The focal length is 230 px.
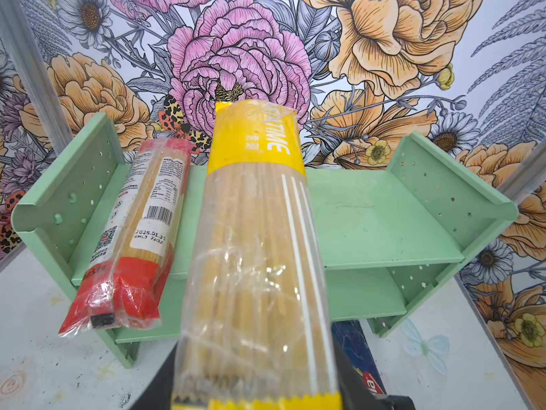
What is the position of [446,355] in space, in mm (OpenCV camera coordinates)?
(367, 298, 530)

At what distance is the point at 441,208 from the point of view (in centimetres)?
37.9

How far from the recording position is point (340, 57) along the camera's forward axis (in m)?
0.48

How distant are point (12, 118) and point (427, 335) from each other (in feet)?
3.48

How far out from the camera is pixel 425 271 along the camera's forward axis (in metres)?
0.41

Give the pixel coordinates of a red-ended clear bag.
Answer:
(139, 230)

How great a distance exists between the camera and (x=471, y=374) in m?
0.51

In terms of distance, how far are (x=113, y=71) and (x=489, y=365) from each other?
1.04 metres

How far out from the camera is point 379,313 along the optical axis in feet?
1.40

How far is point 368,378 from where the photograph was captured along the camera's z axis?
1.400 feet

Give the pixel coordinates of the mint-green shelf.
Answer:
(380, 219)

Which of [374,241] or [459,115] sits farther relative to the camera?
[459,115]

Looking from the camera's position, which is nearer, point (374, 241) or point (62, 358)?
point (374, 241)

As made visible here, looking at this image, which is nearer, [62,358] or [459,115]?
[62,358]

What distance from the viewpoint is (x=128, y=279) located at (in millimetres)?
191

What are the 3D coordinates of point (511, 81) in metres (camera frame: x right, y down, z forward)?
(0.477, -0.233, 0.494)

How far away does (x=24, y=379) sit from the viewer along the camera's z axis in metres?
0.36

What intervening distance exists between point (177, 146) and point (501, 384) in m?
0.76

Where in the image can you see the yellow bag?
(256, 248)

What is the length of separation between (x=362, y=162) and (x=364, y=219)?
305mm
